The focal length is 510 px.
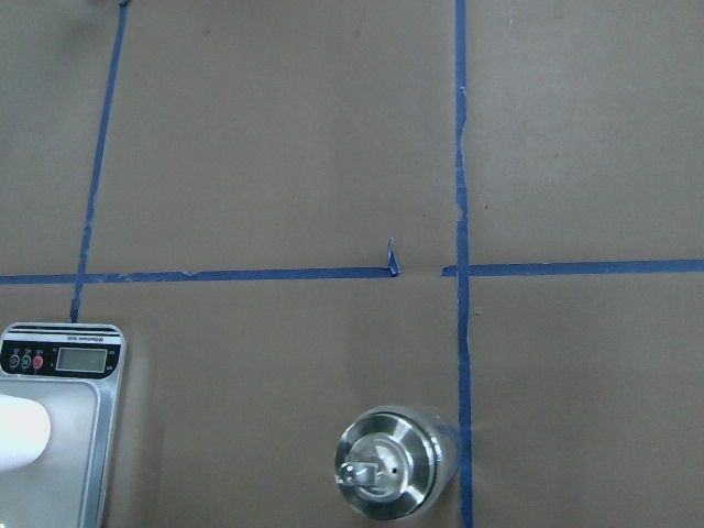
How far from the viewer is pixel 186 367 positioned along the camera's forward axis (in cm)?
47.9

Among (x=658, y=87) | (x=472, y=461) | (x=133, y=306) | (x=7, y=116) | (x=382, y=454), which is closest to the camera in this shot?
(x=382, y=454)

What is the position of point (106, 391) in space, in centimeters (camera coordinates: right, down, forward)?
(-22.6, 11.8, 46.5)

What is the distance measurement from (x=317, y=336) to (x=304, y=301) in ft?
0.11

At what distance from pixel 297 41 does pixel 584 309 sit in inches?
15.42

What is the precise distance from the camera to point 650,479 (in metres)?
0.37

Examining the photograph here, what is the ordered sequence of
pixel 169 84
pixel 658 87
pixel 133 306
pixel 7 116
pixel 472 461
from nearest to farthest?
1. pixel 472 461
2. pixel 658 87
3. pixel 133 306
4. pixel 169 84
5. pixel 7 116

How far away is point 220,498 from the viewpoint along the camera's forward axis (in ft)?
1.45

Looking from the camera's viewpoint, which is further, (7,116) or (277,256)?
(7,116)

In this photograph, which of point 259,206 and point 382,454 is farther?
point 259,206

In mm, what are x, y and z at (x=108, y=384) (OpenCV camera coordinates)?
(-226, 113, 470)

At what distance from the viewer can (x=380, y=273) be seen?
457 mm

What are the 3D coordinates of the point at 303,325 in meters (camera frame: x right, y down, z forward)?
(-0.046, 0.057, 0.462)

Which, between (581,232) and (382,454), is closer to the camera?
(382,454)

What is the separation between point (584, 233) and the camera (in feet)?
1.39

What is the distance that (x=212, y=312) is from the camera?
1.598ft

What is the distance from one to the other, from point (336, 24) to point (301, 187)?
0.18 metres

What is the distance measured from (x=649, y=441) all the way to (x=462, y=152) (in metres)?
0.28

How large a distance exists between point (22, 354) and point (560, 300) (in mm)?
509

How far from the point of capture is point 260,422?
1.473 ft

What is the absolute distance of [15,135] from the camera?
0.61 m

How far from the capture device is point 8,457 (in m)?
0.42

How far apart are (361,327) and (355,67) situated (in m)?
0.27
